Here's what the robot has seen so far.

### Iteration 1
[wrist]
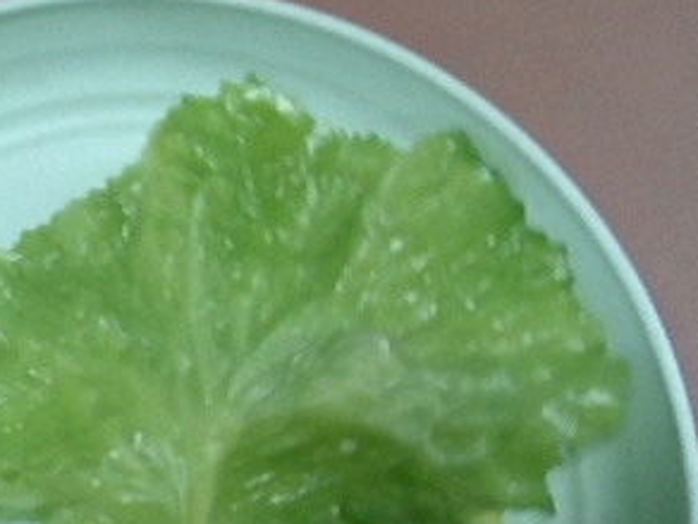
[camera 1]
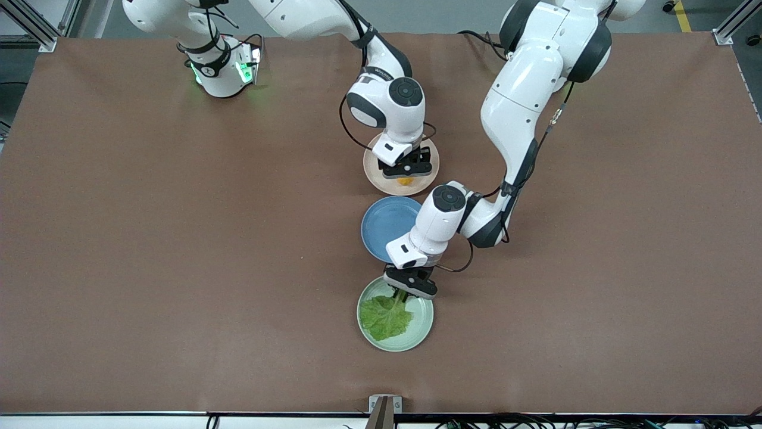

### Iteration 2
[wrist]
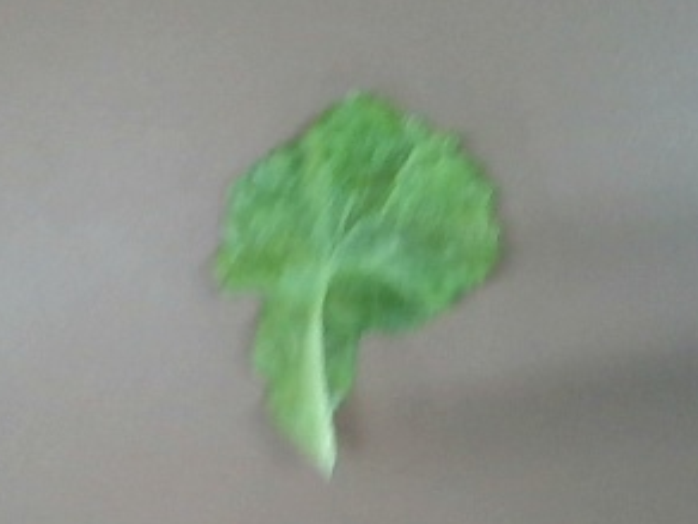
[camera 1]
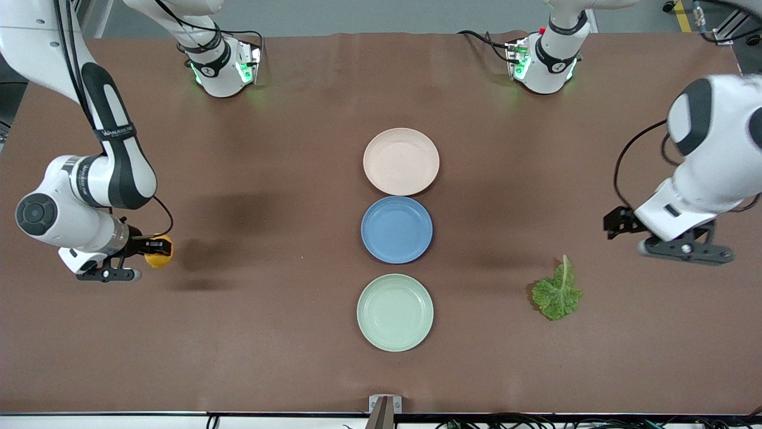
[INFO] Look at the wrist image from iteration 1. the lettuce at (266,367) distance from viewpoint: 17.1 centimeters
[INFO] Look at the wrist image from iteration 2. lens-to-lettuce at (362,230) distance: 44.1 centimeters
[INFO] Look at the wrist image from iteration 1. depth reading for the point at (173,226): 18.2 centimeters
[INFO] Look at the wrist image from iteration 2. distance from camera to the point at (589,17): 45.6 centimeters
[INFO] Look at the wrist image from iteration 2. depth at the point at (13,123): 45.0 centimeters
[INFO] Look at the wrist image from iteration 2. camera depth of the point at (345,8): 45.3 centimeters
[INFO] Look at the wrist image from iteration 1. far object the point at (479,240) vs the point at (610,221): the point at (610,221)
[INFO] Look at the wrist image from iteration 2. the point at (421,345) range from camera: 45.5 centimeters
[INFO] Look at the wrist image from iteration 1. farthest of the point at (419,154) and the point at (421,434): the point at (419,154)
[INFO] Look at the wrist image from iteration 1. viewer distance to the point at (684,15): 26.7 centimeters
